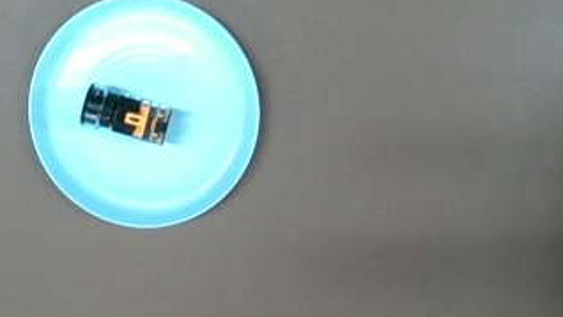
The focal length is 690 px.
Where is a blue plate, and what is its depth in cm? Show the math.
Position in the image: (154, 48)
Endpoints: (29, 111), (259, 111)
Apparent span = 259 - 29 = 230 px
Actual span ≈ 18.5 cm
Depth = focal length * actual span / apparent span = 690 * 18.5 / 230 = 55.5 cm
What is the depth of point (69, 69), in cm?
55.3
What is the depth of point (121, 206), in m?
0.572
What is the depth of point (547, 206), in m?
0.567
